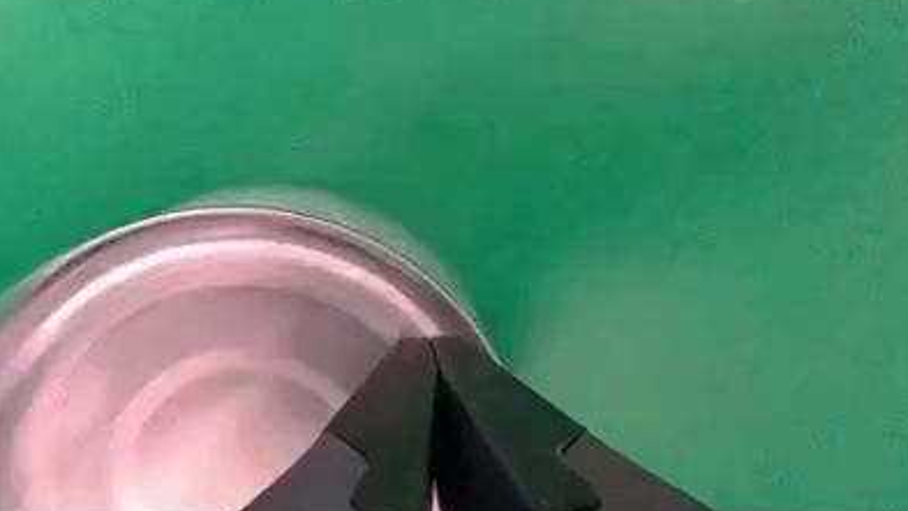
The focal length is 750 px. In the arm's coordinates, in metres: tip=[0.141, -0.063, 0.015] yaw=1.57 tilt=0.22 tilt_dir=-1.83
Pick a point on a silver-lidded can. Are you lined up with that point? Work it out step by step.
Silver-lidded can: pixel (158, 375)
Where the gripper would land: (457, 313)
Error right in the image ≈ -0.052 m
Error up in the image ≈ -0.011 m
Image right, in the arm's axes = (cos(yaw), sin(yaw)) = (cos(1.57), sin(1.57)) = (0.001, 1.000)
Image up, in the arm's axes = (-sin(yaw), cos(yaw)) = (-1.000, 0.001)
Move = error right * image right + error up * image up = -0.052 * (0.001, 1.000) + (-0.011) * (-1.000, 0.001) = (0.011, -0.052) m
New position = tip + move = (0.141, -0.063) + (0.011, -0.052) = (0.152, -0.115) m
Distance to move = sqrt(0.011^2 + (-0.052)^2) = 0.053 m
Lined up (within 0.02 m)? 0.053 >= 0.02, so no
